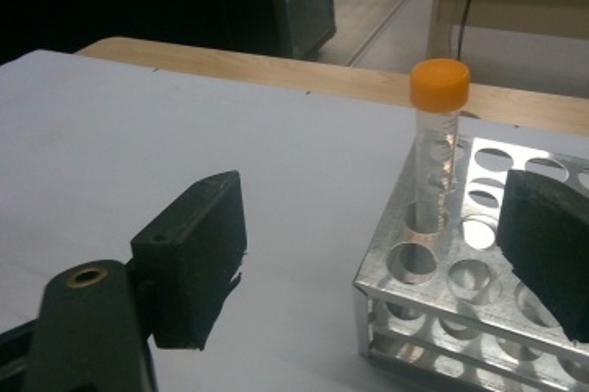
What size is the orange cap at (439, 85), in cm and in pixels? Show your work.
Physical size ≈ 2.0 cm
Edge pixels: (411, 85), (468, 85)
Apparent size = 468 − 411 = 57 px
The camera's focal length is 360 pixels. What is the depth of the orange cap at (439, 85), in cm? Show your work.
Depth = focal length × physical size ÷ apparent size = 360 × 2.0 ÷ 57 = 12.6 cm
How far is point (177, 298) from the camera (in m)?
0.069
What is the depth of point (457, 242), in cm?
14.0
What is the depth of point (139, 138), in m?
0.324
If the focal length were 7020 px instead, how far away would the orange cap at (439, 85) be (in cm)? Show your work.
Depth = focal length × physical size ÷ apparent size = 7020 × 2.0 ÷ 57 = 246.3 cm
